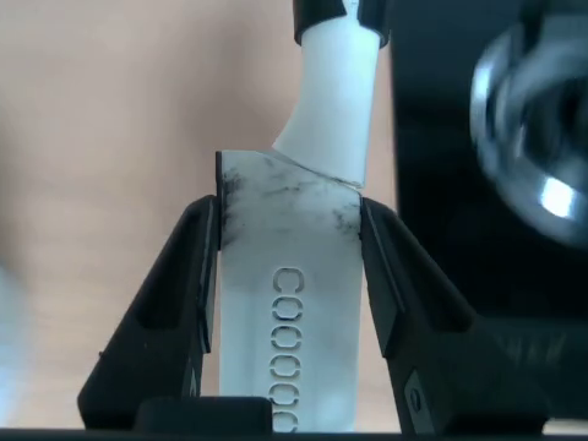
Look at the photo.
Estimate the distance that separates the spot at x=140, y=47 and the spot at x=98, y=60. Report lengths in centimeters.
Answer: It's about 4.7 centimeters.
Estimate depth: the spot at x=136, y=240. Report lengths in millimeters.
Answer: Its depth is about 352 millimeters.
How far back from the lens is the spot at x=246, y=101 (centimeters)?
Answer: Estimated at 41.4 centimeters.
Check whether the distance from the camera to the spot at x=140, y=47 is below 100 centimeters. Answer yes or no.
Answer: yes
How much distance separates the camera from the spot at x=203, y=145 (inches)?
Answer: 15.4 inches.
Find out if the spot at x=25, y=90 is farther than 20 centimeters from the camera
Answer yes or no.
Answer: yes
